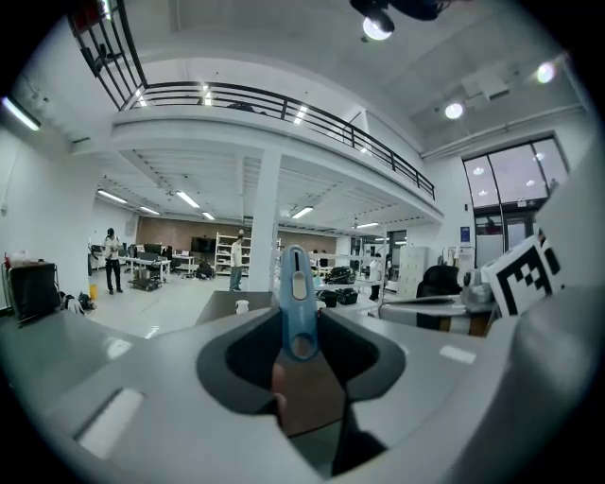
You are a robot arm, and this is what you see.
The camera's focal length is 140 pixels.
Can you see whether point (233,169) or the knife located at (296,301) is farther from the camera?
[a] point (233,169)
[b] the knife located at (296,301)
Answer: [a]
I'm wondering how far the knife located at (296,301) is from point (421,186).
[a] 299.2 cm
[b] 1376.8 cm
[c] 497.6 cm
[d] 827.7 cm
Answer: [c]
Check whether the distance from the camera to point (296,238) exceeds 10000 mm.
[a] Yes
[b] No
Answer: [b]
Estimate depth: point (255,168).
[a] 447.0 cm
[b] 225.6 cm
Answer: [b]
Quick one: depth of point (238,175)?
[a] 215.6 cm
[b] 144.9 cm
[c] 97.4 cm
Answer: [a]
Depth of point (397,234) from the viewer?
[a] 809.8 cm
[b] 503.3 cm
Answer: [b]
